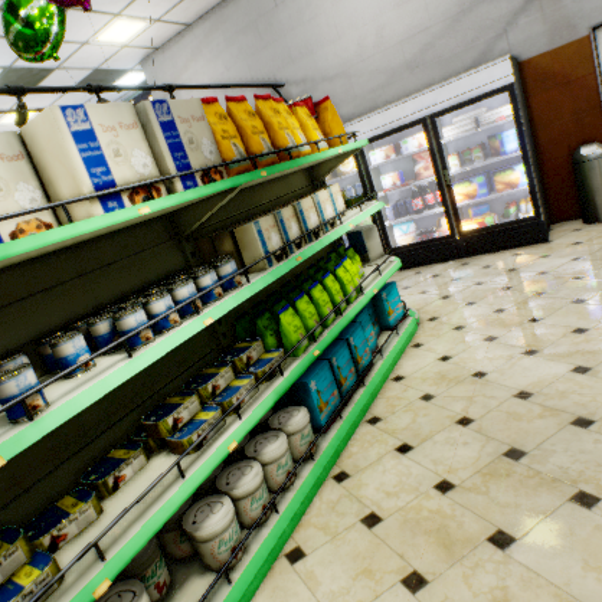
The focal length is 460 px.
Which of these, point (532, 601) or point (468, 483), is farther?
point (468, 483)

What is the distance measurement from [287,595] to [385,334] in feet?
8.97

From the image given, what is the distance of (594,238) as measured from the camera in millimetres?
5839

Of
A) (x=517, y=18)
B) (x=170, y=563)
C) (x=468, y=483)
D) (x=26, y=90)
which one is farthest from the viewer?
(x=517, y=18)

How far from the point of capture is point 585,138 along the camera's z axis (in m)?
6.49

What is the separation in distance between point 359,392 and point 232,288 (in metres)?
1.52

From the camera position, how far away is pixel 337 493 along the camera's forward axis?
2.77 m

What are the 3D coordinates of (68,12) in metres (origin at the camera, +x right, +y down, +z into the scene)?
(-3.25, -4.01, 6.15)

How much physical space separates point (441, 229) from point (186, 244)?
490 cm

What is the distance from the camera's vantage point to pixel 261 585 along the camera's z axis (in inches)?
89.4

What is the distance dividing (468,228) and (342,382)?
163 inches

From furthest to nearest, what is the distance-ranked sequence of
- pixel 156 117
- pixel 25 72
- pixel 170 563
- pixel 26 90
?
1. pixel 25 72
2. pixel 26 90
3. pixel 170 563
4. pixel 156 117

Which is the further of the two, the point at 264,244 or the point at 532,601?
the point at 264,244

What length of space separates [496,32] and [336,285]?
4994 mm

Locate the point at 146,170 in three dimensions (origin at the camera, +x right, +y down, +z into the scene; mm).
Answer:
(-735, -611, 2106)

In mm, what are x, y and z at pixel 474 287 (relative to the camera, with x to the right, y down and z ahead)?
(1933, -149, 5506)

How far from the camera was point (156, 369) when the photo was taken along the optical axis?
8.69ft

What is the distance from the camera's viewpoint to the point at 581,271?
16.3 feet

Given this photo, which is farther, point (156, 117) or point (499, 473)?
point (499, 473)

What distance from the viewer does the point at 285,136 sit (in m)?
3.33

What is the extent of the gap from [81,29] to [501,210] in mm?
6817

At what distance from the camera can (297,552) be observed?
242cm

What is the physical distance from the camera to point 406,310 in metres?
4.72
